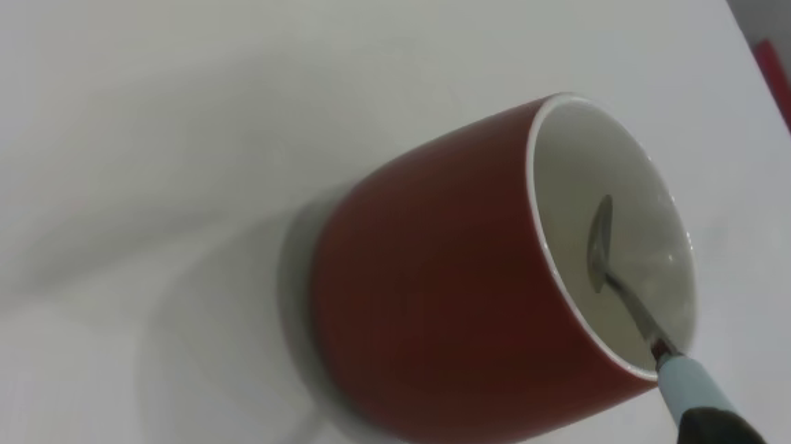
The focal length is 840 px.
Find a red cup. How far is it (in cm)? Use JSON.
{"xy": [464, 332], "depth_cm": 21.5}
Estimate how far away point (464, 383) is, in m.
0.222
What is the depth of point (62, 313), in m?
0.203
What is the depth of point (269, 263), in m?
0.253
